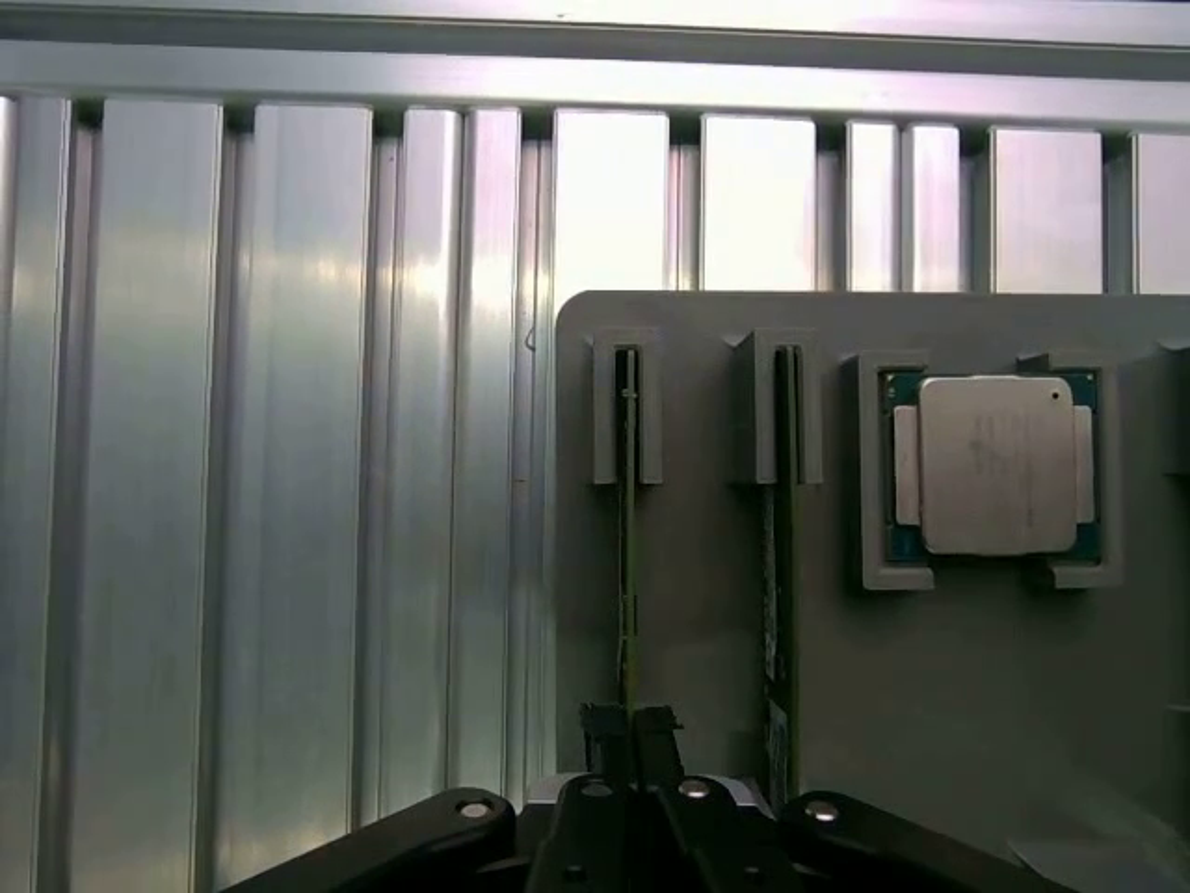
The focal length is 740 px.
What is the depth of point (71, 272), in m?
0.192
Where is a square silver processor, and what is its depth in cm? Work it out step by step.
Pixel: (997, 473)
Edge pixels: (998, 376), (998, 555)
Size in the image = 555 - 376 = 179 px
Actual size ~ 4.3 cm
Depth = focal length * actual size / size in the image = 740 * 4.3 / 179 = 17.8 cm
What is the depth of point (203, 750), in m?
0.187
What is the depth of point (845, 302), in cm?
18.9
